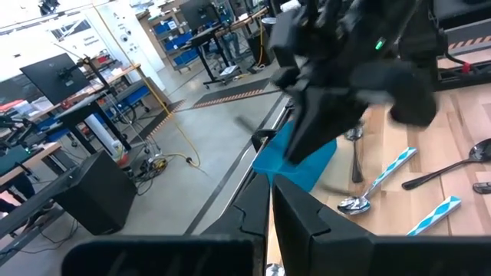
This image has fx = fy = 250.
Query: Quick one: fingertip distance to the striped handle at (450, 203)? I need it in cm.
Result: Estimated at 37.6 cm.
